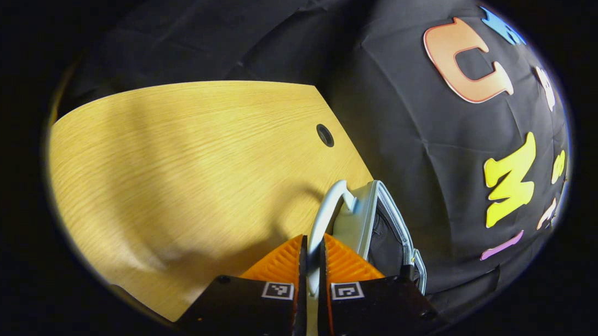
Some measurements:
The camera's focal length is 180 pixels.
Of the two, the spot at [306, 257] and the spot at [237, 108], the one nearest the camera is the spot at [306, 257].
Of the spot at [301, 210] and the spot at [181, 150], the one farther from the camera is the spot at [301, 210].
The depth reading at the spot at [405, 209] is 18.0 inches.
